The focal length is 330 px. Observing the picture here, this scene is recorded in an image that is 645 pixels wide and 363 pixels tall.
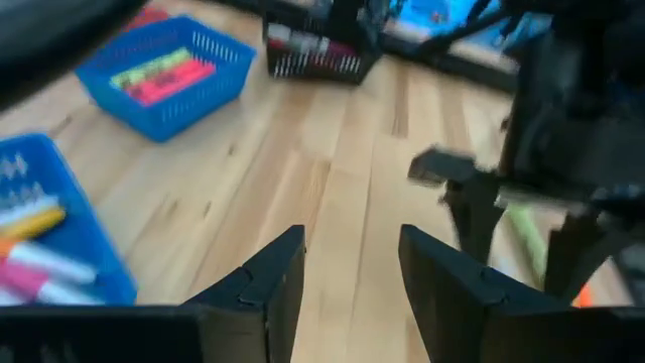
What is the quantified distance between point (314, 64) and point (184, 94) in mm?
186

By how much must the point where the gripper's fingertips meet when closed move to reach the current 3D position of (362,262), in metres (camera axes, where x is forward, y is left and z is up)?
(0.171, -0.022, -0.048)

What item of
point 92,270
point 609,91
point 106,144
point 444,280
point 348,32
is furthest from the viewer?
point 348,32

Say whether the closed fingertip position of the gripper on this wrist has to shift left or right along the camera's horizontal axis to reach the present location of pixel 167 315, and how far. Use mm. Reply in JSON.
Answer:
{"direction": "left", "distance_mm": 27}

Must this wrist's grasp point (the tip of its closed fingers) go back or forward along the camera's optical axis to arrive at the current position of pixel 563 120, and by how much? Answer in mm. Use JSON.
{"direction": "forward", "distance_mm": 69}

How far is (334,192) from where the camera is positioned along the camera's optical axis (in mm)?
327

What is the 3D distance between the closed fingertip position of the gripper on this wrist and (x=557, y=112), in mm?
152

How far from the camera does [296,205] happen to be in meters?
0.305

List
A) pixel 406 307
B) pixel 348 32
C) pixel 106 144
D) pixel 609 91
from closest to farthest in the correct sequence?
pixel 609 91 < pixel 406 307 < pixel 106 144 < pixel 348 32

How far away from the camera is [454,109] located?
19.44 inches

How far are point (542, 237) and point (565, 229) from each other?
12.1 centimetres

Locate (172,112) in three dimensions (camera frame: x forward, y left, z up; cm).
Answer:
(30.2, 14.1, 6.7)

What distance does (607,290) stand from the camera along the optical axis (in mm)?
322

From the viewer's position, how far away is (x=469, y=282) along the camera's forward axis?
0.067 meters

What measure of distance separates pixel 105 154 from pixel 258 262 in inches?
11.31

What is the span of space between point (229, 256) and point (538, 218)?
34.0cm

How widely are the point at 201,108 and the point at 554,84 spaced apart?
0.302m

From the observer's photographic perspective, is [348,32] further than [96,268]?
Yes

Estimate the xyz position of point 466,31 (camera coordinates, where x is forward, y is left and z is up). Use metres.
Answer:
(0.510, -0.223, 0.241)

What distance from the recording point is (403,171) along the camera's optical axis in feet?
1.218

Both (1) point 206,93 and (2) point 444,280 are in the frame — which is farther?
(1) point 206,93

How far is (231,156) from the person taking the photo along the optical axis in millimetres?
326

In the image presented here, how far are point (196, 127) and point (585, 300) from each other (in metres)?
0.418

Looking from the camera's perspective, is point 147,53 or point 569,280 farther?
point 147,53

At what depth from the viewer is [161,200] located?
0.276 m

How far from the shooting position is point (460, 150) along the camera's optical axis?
1.396 ft

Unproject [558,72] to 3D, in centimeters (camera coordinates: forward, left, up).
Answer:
(18.3, -13.3, 6.4)
